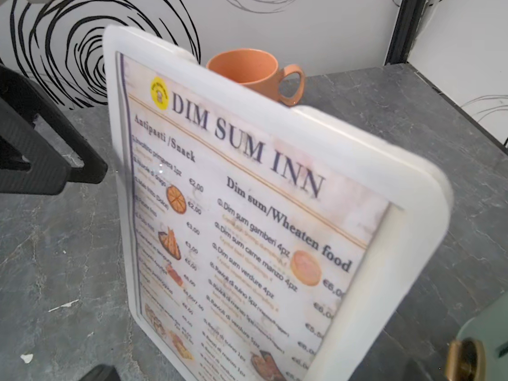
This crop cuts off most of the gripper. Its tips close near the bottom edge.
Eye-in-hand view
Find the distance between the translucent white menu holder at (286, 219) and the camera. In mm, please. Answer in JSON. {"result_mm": 115}
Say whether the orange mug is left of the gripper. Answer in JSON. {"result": true}
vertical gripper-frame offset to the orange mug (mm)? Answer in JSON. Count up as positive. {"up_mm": 63}
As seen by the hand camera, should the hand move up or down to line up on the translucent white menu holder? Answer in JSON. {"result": "up"}
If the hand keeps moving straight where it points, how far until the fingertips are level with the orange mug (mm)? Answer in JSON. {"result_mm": 377}
